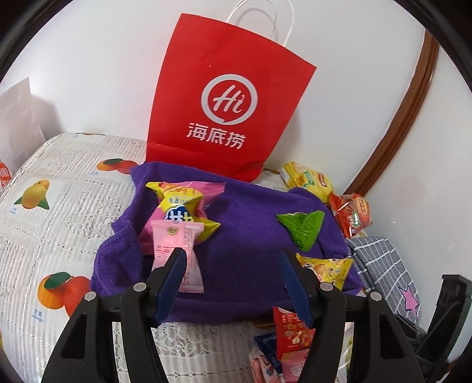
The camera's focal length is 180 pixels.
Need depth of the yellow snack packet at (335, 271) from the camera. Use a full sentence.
In camera coordinates, the yellow snack packet at (335, 271) has a depth of 19.7 cm.
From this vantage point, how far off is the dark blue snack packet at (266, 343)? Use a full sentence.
In camera coordinates, the dark blue snack packet at (266, 343) has a depth of 14.0 cm.
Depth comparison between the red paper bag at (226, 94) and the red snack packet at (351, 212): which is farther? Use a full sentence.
Of the pair the red paper bag at (226, 94) and the red snack packet at (351, 212), the one farther out is the red snack packet.
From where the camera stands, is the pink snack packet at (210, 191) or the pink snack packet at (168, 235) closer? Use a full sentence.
Looking at the pink snack packet at (210, 191) and the pink snack packet at (168, 235), what sits nearer the lens is the pink snack packet at (168, 235).
